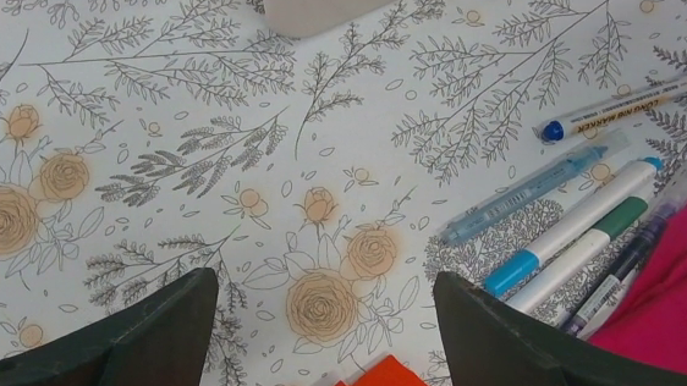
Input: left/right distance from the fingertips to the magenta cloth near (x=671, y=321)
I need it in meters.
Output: 0.182 m right
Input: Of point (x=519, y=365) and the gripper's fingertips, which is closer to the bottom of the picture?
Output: Point (x=519, y=365)
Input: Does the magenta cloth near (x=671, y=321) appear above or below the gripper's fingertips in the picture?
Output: Below
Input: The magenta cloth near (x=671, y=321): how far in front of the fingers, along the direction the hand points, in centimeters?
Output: About 3.9 cm
